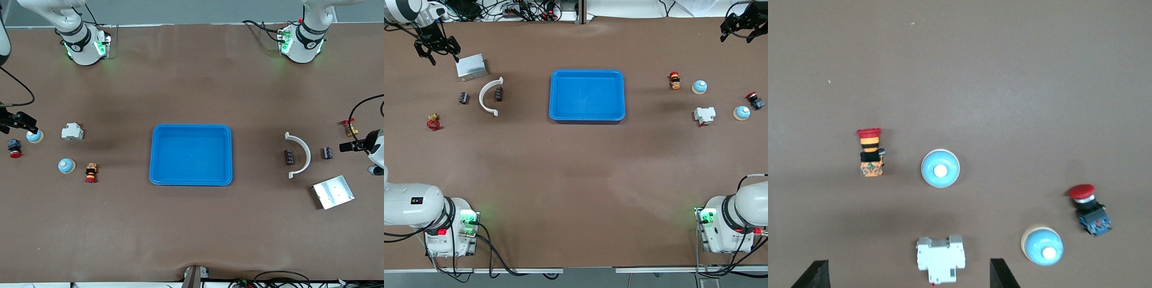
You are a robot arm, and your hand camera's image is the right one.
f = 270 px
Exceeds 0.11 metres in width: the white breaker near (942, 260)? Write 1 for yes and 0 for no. 0
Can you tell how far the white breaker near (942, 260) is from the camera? 443 millimetres
